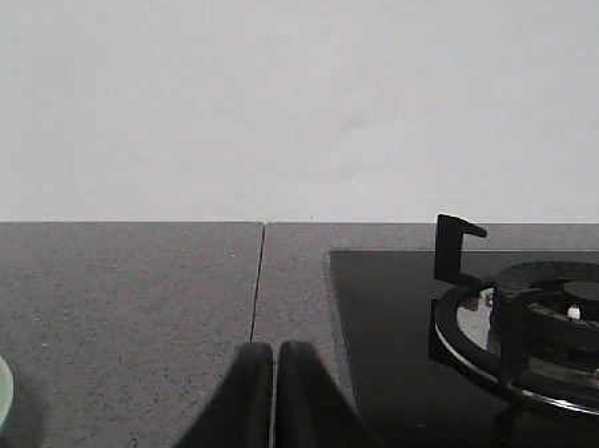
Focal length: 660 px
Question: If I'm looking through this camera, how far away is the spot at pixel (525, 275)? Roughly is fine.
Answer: About 0.43 m.

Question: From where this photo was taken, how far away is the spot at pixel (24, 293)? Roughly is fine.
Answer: About 0.48 m.

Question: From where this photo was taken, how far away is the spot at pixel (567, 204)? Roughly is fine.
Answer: About 0.67 m.

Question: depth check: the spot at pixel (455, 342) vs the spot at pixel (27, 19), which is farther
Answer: The spot at pixel (27, 19).

